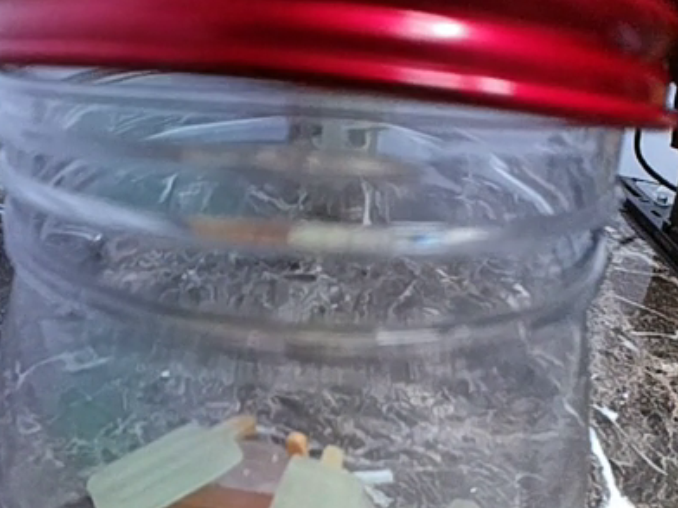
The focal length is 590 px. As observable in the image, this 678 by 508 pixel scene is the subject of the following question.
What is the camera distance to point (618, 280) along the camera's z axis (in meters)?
0.344

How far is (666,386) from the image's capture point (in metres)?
0.240

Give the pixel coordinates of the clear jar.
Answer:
(282, 341)

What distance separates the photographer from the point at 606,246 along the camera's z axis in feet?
1.282

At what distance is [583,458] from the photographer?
188mm

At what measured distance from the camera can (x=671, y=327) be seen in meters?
0.294

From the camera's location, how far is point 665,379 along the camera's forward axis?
24.5 centimetres

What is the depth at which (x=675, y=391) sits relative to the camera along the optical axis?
9.31 inches
